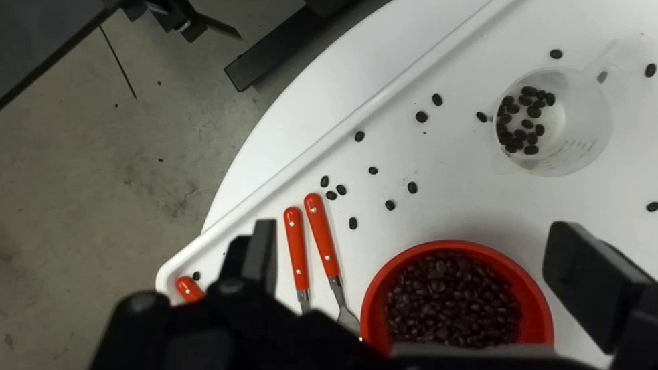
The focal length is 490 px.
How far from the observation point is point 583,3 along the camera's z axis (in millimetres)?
433

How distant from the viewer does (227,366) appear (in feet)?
0.385

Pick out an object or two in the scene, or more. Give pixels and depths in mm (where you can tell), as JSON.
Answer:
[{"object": "clear measuring jug", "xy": [578, 118]}, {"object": "red bowl", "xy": [531, 311], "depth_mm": 414}]

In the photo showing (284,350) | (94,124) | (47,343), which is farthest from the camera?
(47,343)

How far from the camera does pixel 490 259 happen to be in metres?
0.420

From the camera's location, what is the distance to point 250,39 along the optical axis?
1.233 metres

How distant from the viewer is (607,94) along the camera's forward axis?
0.438 meters

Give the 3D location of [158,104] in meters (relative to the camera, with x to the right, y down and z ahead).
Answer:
(-0.449, -0.214, 1.283)

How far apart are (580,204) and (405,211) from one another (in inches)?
6.16

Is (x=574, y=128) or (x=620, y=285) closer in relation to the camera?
(x=620, y=285)

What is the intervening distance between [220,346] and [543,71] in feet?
1.296

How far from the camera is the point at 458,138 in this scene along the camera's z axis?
0.465 m

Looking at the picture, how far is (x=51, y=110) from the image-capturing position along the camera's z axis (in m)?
1.311

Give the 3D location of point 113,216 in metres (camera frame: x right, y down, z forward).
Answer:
(-0.607, 0.088, 1.365)

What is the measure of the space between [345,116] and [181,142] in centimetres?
91.4

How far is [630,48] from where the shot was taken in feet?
1.412

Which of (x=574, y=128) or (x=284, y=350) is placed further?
(x=574, y=128)

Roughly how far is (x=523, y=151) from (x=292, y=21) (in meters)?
0.815
